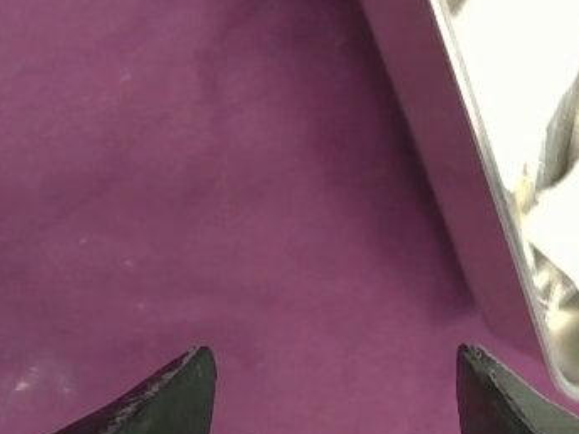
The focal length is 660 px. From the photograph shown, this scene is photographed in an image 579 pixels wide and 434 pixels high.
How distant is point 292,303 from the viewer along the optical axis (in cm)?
25.3

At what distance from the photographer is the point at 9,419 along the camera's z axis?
0.218m

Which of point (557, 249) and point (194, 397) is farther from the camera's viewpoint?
point (557, 249)

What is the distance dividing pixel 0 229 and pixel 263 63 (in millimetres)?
102

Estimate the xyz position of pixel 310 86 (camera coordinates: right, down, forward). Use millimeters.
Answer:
(8, -48, 247)

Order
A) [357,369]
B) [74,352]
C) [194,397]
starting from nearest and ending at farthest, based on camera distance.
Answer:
[194,397]
[74,352]
[357,369]

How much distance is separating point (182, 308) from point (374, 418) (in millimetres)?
97

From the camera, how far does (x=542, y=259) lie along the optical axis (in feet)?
0.819

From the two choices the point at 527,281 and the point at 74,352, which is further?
the point at 74,352

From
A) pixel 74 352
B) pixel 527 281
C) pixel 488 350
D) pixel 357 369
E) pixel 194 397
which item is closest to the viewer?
pixel 194 397

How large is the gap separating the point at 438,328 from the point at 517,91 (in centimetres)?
11.1

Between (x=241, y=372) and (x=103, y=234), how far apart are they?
0.071m

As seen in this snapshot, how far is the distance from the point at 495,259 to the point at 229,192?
96 millimetres

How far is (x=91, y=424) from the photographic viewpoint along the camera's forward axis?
102mm

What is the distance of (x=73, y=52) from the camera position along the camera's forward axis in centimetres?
21.5

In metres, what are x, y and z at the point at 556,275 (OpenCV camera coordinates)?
(0.107, 0.023, 0.251)

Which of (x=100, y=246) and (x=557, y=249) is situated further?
(x=557, y=249)

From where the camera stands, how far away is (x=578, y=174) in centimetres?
25.0

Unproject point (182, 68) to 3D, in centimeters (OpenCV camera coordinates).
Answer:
(-3.5, -5.0, 22.8)

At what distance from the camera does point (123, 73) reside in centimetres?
22.1

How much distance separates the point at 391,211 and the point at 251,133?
2.62 inches

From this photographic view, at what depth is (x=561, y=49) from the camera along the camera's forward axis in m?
0.226

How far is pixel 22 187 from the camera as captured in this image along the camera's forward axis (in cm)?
21.3
